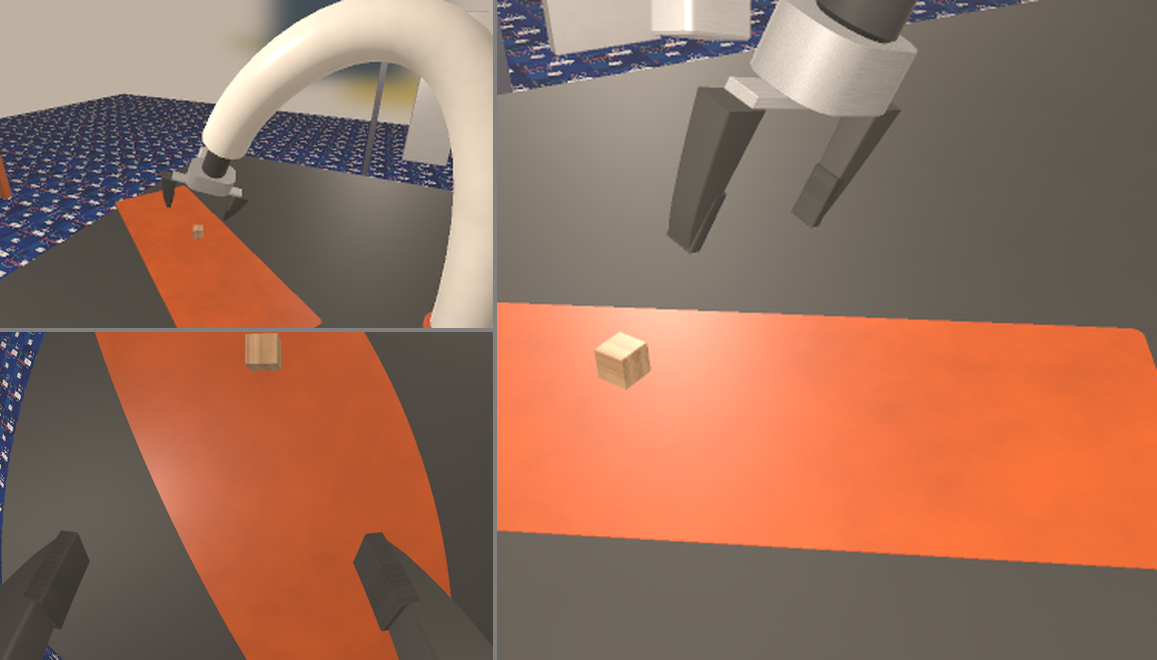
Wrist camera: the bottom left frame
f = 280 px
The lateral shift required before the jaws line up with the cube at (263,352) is 2.8 cm to the right.
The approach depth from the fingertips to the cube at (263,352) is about 12.4 cm.
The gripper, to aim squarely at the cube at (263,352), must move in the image up.
